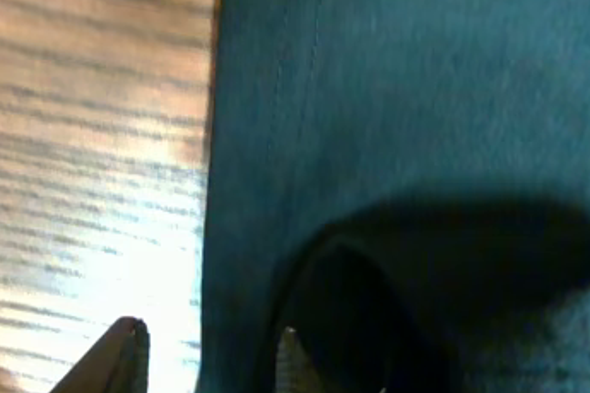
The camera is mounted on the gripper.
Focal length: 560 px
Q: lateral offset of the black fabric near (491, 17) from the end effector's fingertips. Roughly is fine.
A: 55 mm to the right
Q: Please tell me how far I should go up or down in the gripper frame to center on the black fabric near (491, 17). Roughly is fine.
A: 48 mm up
